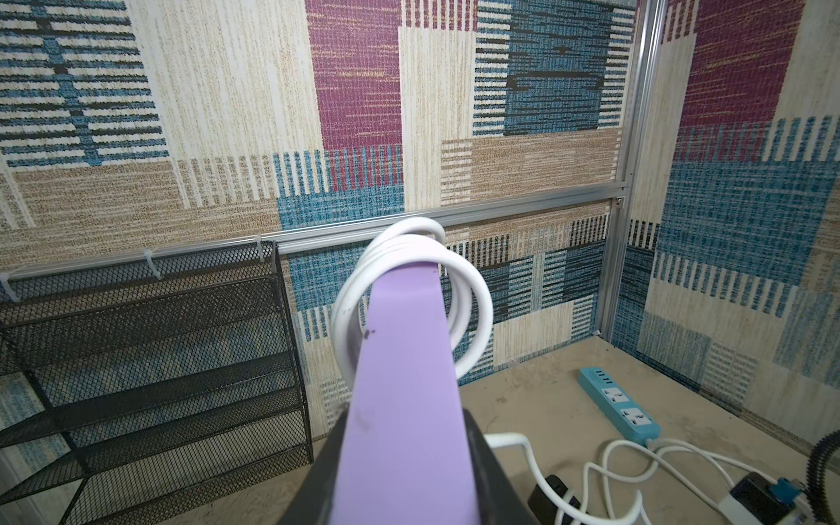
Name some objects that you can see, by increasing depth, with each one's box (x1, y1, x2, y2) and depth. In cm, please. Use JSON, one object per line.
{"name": "black mesh shelf", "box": [0, 352, 292, 448], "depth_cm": 37.8}
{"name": "black mesh shelf", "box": [0, 243, 276, 326], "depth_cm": 41.0}
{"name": "blue power strip", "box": [578, 368, 661, 446], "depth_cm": 51.9}

